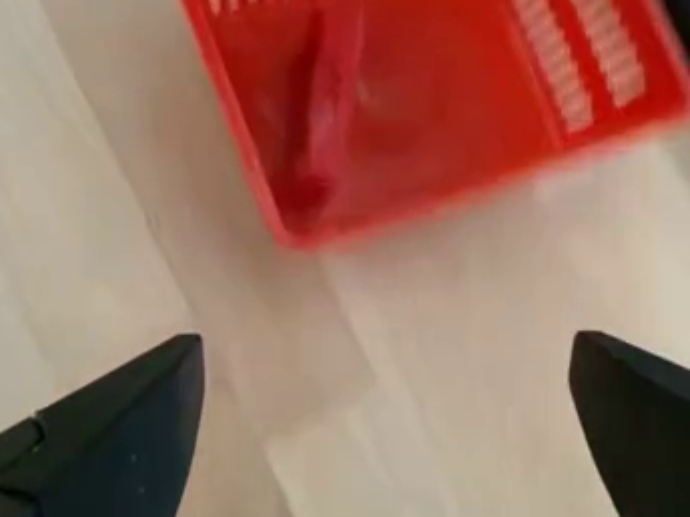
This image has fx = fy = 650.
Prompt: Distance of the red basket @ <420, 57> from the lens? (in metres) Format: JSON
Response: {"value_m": 0.257}

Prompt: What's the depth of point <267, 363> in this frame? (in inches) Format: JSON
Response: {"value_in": 8.8}

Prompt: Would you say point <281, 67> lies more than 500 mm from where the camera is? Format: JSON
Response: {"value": false}

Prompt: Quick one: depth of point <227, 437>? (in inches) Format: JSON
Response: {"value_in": 8.5}

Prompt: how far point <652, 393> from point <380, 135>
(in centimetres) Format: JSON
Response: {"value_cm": 17.6}

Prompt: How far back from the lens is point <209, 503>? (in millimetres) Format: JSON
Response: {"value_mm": 210}

